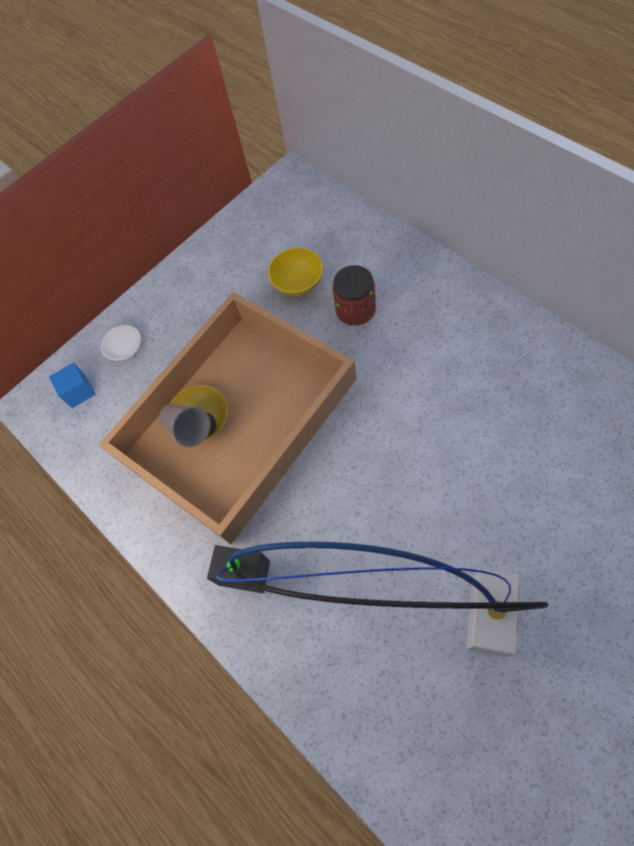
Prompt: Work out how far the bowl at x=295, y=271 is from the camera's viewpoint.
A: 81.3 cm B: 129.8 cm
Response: B

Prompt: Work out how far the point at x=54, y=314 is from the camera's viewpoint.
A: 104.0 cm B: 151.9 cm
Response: B

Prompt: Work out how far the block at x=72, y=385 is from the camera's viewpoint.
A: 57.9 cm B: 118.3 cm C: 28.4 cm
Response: B

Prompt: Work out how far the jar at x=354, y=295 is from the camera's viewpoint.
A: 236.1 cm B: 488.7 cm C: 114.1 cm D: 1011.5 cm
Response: C

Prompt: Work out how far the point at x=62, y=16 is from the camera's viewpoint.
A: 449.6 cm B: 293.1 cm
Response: B

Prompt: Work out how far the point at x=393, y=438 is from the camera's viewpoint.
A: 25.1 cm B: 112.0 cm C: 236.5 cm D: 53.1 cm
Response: B

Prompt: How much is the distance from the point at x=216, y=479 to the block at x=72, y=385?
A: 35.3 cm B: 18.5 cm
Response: A

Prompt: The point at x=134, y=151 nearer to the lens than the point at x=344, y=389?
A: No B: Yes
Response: A

